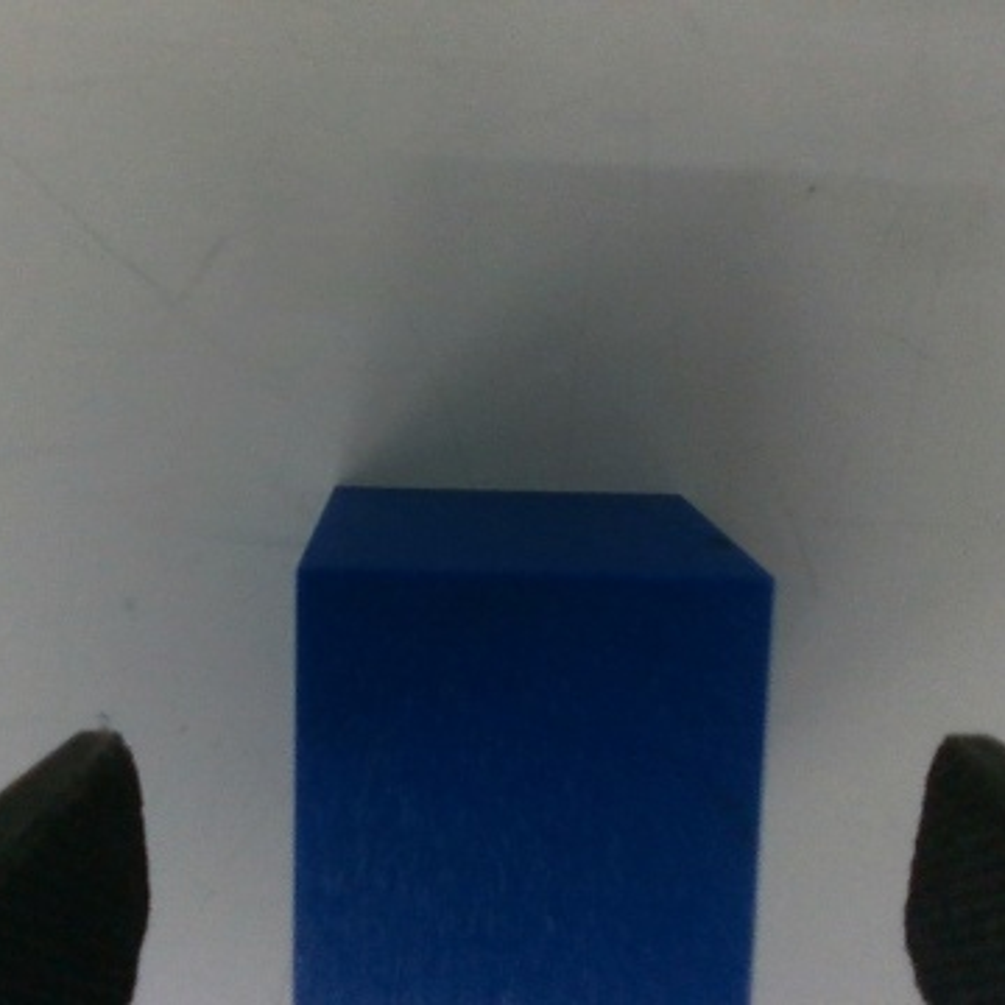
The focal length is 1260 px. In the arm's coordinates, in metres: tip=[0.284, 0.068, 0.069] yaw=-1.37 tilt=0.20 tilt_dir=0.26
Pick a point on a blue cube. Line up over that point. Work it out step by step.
Blue cube: at (534, 623)
Going straight down, the gripper lands at: (519, 742)
Offset right in the image ≈ 0.002 m
Offset up in the image ≈ 0.014 m
Image right, in the arm's axes = (cos(yaw), sin(yaw)) = (cos(-1.37), sin(-1.37)) = (0.199, -0.980)
Image up, in the arm's axes = (-sin(yaw), cos(yaw)) = (0.980, 0.199)
Move = offset right × image right + offset up × image up = 0.002 × (0.199, -0.980) + 0.014 × (0.980, 0.199) = (0.014, 0.001) m
Target = tip + move = (0.284, 0.068) + (0.014, 0.001) = (0.298, 0.069) m
Distance to move = √(0.014² + 0.001²) = 0.014 m
Lined up already (within 0.02 m)? 0.014 < 0.02, so yes
